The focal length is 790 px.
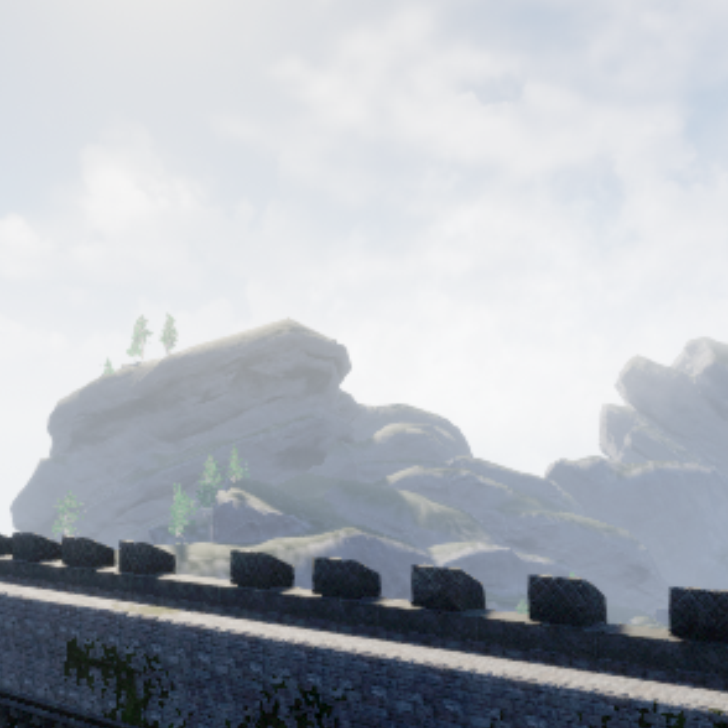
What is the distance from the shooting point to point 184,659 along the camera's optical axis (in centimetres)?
1675

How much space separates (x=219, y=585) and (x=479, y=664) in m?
10.7

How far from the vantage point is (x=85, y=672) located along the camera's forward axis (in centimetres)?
1866

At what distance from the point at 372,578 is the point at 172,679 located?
565cm

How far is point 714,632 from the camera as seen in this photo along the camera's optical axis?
47.9 feet

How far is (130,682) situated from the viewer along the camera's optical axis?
17689mm

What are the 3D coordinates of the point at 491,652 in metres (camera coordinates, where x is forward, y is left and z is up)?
(16.88, -2.80, -6.42)

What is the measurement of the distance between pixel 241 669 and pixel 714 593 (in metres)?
9.43

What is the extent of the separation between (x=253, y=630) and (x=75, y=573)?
12.1 m

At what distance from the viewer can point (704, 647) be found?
47.3ft

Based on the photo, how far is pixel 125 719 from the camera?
1767 centimetres

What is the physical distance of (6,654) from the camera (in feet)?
67.7

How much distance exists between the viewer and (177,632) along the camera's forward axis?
16949mm

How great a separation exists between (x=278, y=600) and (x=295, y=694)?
573 centimetres

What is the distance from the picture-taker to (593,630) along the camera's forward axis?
15.7 meters

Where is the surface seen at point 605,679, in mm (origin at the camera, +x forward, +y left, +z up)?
(12156, -3837, -5081)

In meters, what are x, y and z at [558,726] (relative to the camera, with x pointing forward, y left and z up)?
(11.85, -3.02, -5.70)
